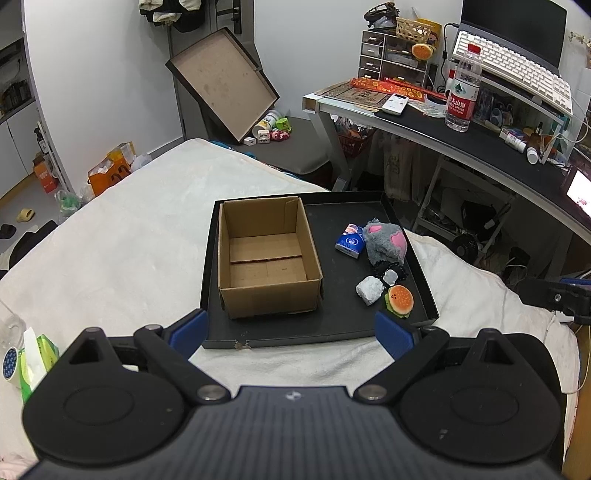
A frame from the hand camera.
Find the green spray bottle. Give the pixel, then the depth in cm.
not in view
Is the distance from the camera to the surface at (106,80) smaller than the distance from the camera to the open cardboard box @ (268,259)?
no
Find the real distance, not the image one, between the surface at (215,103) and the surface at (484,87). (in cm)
87.9 cm
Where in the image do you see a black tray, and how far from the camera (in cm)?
(421,288), 48.4 cm
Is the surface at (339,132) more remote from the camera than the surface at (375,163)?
no
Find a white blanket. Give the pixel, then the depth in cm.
(140,236), 58.5 cm
